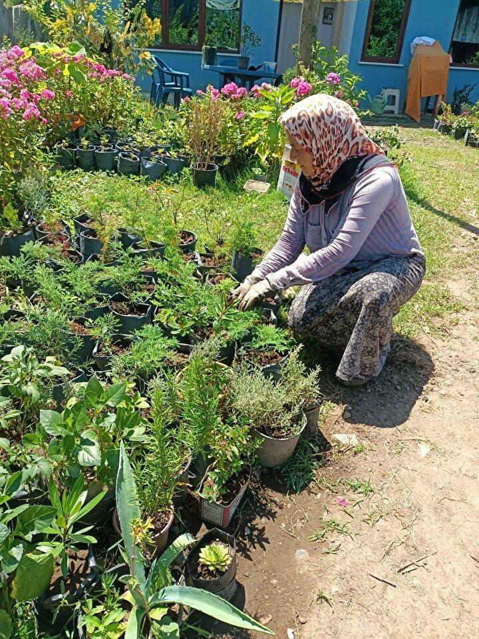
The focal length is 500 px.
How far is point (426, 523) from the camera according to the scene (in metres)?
2.21

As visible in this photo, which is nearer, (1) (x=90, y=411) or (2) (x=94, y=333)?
(1) (x=90, y=411)

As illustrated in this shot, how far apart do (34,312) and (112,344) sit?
449 millimetres

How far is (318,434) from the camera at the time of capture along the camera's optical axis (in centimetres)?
261

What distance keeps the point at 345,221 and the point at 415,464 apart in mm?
1296

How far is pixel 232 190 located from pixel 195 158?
1.90 feet

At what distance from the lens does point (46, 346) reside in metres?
2.45

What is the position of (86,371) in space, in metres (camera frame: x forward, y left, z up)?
(2.64, 0.81, -0.27)

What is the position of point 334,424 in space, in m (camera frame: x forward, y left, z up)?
(2.70, -0.51, -0.56)

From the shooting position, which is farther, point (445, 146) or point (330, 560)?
point (445, 146)

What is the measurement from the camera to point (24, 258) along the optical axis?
3232mm

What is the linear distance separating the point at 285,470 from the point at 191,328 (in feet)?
2.99

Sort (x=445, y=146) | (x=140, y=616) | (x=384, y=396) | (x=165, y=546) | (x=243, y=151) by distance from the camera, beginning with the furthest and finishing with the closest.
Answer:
(x=445, y=146) > (x=243, y=151) > (x=384, y=396) > (x=165, y=546) > (x=140, y=616)

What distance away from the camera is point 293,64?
11.4m

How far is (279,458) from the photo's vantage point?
7.70 feet

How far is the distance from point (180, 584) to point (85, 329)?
1.49m

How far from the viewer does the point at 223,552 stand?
5.88ft

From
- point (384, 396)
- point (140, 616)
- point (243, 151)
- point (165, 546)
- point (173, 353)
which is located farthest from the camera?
point (243, 151)

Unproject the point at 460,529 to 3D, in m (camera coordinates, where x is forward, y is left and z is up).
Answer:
(2.19, -0.97, -0.92)

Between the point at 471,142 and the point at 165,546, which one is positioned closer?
the point at 165,546

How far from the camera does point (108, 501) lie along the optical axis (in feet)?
6.47

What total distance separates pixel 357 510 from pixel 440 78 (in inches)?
432

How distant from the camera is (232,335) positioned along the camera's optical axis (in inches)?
98.3
